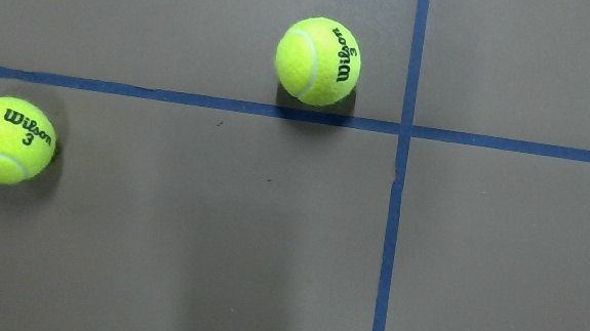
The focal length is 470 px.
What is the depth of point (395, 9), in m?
0.416
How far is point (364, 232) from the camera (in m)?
0.400
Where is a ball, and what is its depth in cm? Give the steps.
Location: (318, 52)
Edges: (318, 17), (318, 106)
Apparent span = 106 − 17 = 89 px
Physical span ≈ 6.7 cm
Depth = focal length × physical span ÷ apparent span = 470 × 6.7 ÷ 89 = 35.4 cm
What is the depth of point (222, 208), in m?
0.404
